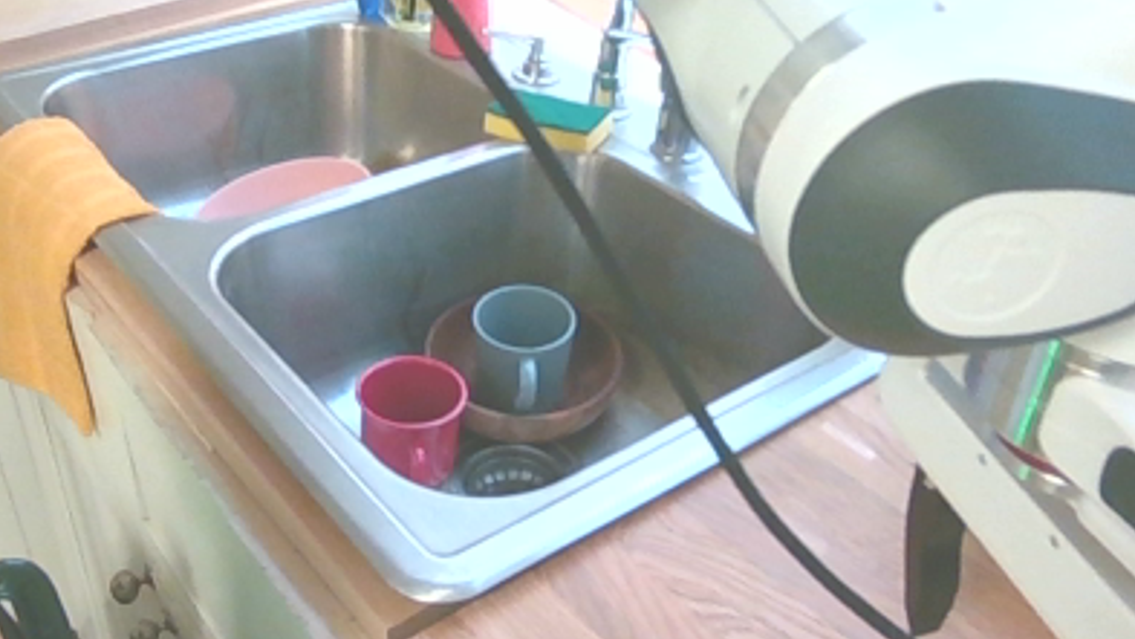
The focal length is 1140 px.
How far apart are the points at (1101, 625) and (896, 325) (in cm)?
16.7
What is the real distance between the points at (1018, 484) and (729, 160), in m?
0.177
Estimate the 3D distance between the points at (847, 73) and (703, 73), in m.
0.081
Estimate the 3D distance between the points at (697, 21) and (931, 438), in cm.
21.2
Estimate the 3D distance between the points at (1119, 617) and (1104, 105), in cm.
19.1
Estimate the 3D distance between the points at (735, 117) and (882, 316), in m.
0.083
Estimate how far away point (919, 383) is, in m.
0.480
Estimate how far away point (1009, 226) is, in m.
0.287
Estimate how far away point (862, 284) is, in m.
0.303
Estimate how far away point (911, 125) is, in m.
0.285
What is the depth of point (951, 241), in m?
0.290
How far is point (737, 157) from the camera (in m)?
0.351
